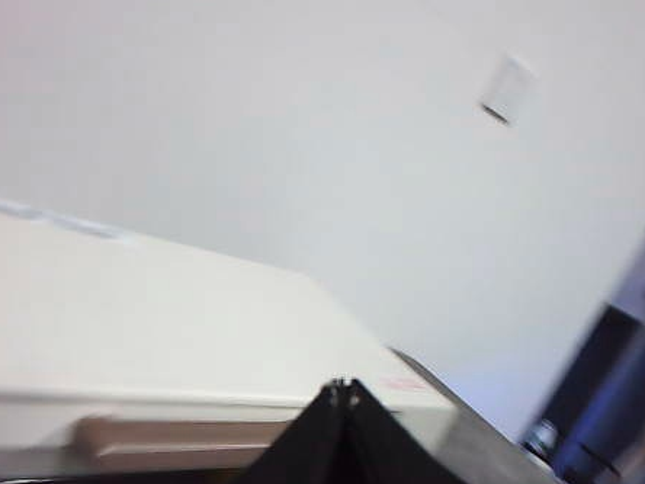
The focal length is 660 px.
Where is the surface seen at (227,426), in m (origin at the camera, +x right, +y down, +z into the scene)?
(-0.047, 0.091, 0.322)

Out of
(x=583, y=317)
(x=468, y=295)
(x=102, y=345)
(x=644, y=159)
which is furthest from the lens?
(x=583, y=317)

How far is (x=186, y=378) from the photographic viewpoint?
0.322 metres

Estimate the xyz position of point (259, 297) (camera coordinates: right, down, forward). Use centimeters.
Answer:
(-4.7, 4.1, 49.2)

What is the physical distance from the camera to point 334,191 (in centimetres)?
102.0

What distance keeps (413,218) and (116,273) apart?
79.8cm

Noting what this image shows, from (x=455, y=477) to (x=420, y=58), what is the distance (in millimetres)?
970

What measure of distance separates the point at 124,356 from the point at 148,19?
0.541m

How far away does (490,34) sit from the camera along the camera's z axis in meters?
1.057

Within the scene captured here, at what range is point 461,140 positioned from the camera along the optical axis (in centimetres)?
113.1

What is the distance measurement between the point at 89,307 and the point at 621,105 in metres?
1.278

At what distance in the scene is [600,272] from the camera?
1.615 metres

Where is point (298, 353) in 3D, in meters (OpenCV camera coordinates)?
(-0.016, 0.073, 0.425)

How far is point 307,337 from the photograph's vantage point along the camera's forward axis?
18.09 inches

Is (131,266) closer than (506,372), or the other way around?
(131,266)

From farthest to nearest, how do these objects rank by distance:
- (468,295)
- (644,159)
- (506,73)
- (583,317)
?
1. (583,317)
2. (644,159)
3. (468,295)
4. (506,73)

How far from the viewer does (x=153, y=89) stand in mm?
788

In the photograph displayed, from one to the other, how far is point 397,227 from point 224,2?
493 mm

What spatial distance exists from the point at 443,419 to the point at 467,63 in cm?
72.9

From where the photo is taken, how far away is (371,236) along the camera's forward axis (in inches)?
43.66

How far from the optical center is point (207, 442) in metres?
0.298

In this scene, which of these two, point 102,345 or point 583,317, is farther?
point 583,317

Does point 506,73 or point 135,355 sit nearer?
point 135,355
